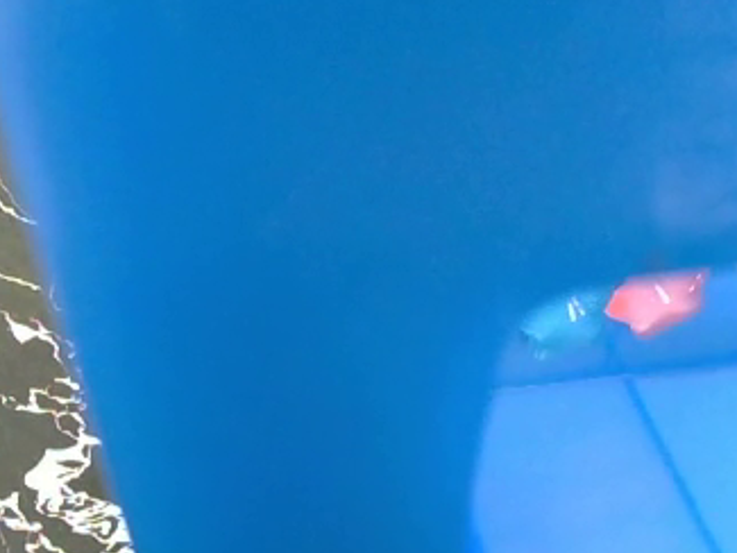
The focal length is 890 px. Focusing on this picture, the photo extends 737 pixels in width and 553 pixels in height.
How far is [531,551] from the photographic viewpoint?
161 mm

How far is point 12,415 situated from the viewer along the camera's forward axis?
0.244 meters

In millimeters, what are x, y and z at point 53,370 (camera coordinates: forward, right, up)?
(237, -86, -26)

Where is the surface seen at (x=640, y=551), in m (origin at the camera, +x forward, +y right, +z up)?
(0.163, 0.051, -0.052)

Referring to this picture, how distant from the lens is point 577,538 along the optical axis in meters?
0.165

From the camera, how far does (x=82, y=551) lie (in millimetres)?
286

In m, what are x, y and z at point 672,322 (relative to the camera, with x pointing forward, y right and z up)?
(0.188, 0.064, -0.010)

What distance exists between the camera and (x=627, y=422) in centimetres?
18.6

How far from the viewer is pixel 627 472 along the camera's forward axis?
0.177m

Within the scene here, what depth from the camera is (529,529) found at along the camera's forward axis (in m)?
0.165

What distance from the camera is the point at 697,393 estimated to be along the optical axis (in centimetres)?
19.2

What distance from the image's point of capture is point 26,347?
0.230m
